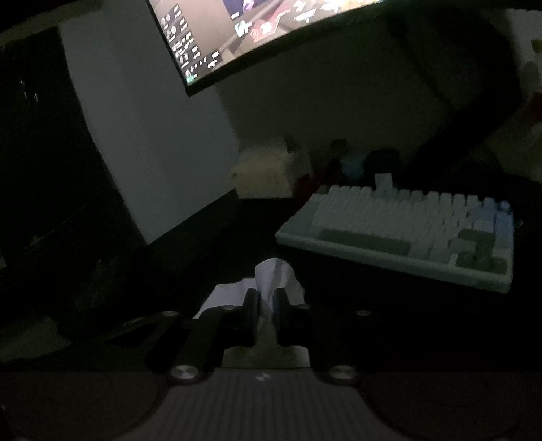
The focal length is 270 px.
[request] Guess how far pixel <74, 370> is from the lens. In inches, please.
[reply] 1.7in
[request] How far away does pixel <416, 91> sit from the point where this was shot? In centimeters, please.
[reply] 39.6cm
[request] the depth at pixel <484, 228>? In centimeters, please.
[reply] 22.7cm
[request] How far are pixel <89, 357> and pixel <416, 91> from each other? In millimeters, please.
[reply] 538mm
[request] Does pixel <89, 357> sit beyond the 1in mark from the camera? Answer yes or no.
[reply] yes
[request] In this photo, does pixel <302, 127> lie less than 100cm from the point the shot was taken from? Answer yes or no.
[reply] yes
